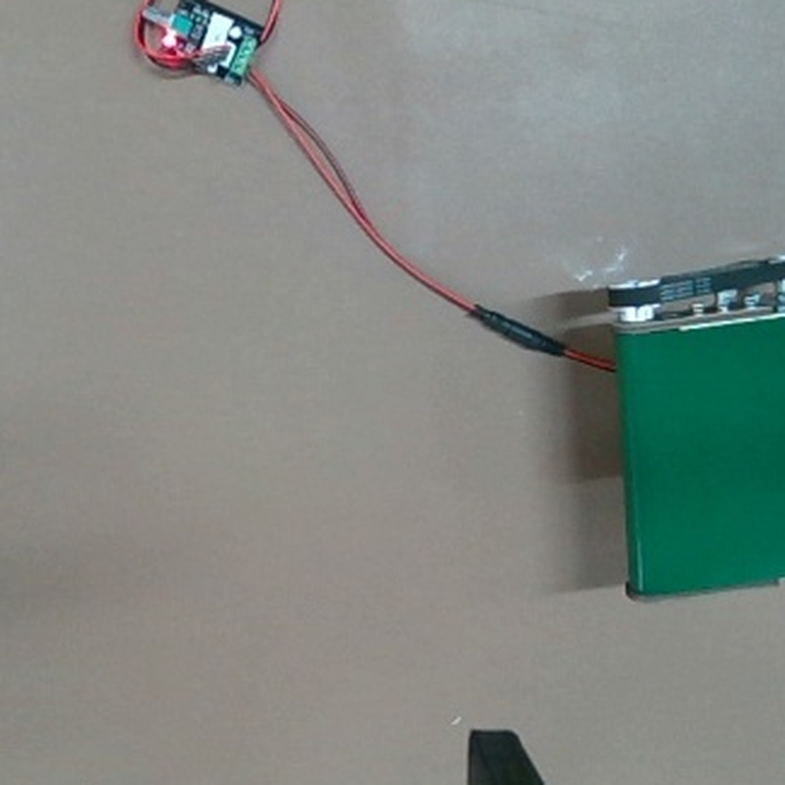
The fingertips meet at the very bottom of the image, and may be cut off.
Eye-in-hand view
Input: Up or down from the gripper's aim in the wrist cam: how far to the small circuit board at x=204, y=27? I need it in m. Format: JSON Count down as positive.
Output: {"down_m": -0.237}
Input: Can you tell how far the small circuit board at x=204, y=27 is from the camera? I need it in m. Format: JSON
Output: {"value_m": 0.515}
